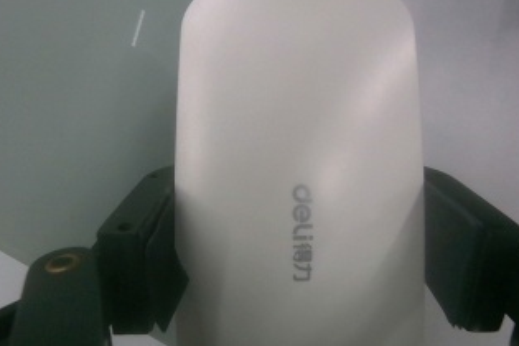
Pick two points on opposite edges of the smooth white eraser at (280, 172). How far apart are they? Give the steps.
Physical size ≈ 5.9 cm
Opposite edges: (177, 172), (422, 172)
Apparent size = 422 - 177 = 245 px
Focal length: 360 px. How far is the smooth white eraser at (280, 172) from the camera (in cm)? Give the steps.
Distance from the camera = focal length · physical size / apparent size = 360 · 5.9 / 245 = 8.7 cm
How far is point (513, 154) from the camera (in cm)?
23.3
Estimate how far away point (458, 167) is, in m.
0.23
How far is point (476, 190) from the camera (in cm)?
22.3
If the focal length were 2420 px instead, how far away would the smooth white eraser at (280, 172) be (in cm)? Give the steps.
Distance from the camera = focal length · physical size / apparent size = 2420 · 5.9 / 245 = 58.3 cm
